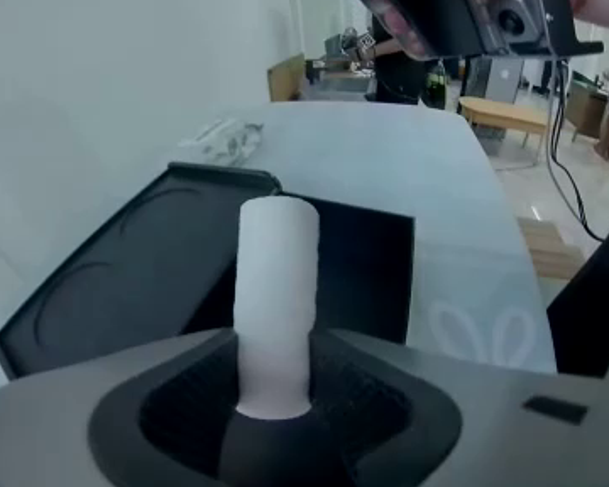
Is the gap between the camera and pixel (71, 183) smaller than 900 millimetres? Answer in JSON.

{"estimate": true}

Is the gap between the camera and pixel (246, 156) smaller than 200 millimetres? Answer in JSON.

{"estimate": false}

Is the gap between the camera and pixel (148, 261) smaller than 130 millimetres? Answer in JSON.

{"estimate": false}

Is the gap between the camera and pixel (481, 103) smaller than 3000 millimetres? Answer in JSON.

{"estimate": true}

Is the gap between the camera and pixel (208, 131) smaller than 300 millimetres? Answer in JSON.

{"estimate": false}

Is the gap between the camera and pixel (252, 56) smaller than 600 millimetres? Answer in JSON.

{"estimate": false}

